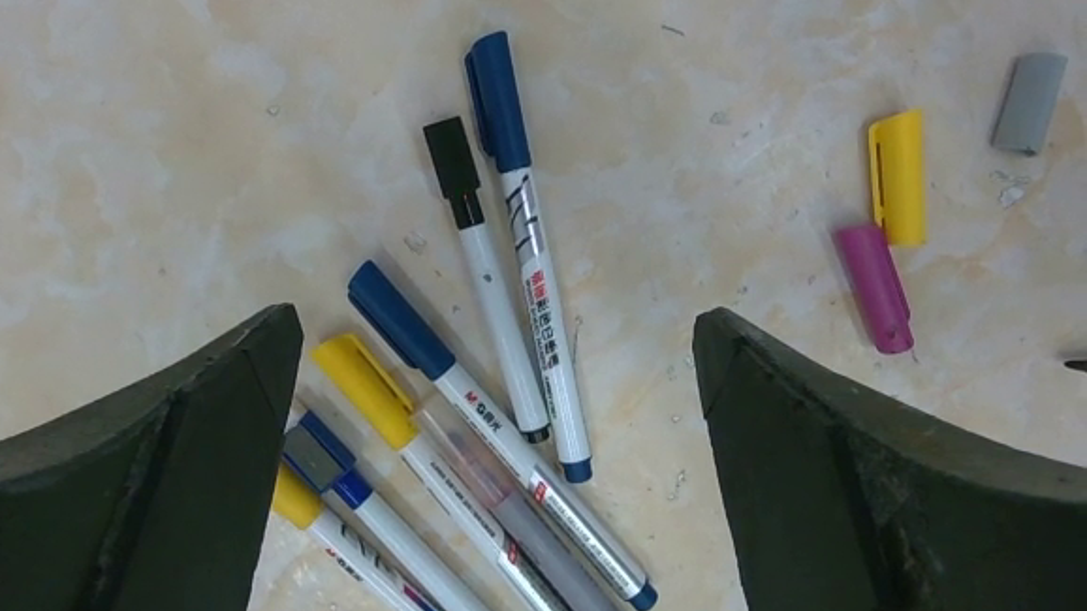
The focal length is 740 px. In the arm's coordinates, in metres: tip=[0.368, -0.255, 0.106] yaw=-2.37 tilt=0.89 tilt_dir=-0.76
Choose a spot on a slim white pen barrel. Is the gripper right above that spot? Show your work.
Slim white pen barrel: pixel (508, 337)
Spot straight below the gripper: (515, 299)
Offset right in the image ≈ -0.003 m
Offset up in the image ≈ -0.012 m
Image right, in the arm's axes = (cos(yaw), sin(yaw)) = (cos(-2.37), sin(-2.37)) = (-0.717, -0.697)
Image up, in the arm's axes = (-sin(yaw), cos(yaw)) = (0.697, -0.717)
Move = offset right × image right + offset up × image up = -0.003 × (-0.717, -0.697) + (-0.012) × (0.697, -0.717) = (-0.006, 0.011) m
New position = tip + move = (0.368, -0.255) + (-0.006, 0.011) = (0.362, -0.244) m
Length of the move = √((-0.006)² + 0.011²) = 0.013 m
Lined up (within 0.02 m)? 0.013 < 0.02, so yes
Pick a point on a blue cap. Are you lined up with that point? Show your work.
Blue cap: pixel (488, 62)
Spot straight below the gripper: (515, 299)
Offset right in the image ≈ -0.007 m
Offset up in the image ≈ 0.071 m
Image right, in the arm's axes = (cos(yaw), sin(yaw)) = (cos(-2.37), sin(-2.37)) = (-0.717, -0.697)
Image up, in the arm's axes = (-sin(yaw), cos(yaw)) = (0.697, -0.717)
Move = offset right × image right + offset up × image up = -0.007 × (-0.717, -0.697) + 0.071 × (0.697, -0.717) = (0.055, -0.046) m
New position = tip + move = (0.368, -0.255) + (0.055, -0.046) = (0.423, -0.301) m
Length of the move = √(0.055² + (-0.046)²) = 0.072 m
Lined up (within 0.02 m)? 0.072 ≥ 0.02, so no
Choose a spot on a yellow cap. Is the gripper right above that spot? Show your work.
Yellow cap: pixel (341, 356)
Spot straight below the gripper: (515, 299)
Offset right in the image ≈ -0.054 m
Offset up in the image ≈ -0.017 m
Image right, in the arm's axes = (cos(yaw), sin(yaw)) = (cos(-2.37), sin(-2.37)) = (-0.717, -0.697)
Image up, in the arm's axes = (-sin(yaw), cos(yaw)) = (0.697, -0.717)
Move = offset right × image right + offset up × image up = -0.054 × (-0.717, -0.697) + (-0.017) × (0.697, -0.717) = (0.027, 0.050) m
New position = tip + move = (0.368, -0.255) + (0.027, 0.050) = (0.395, -0.205) m
Length of the move = √(0.027² + 0.050²) = 0.057 m
Lined up (within 0.02 m)? 0.057 ≥ 0.02, so no
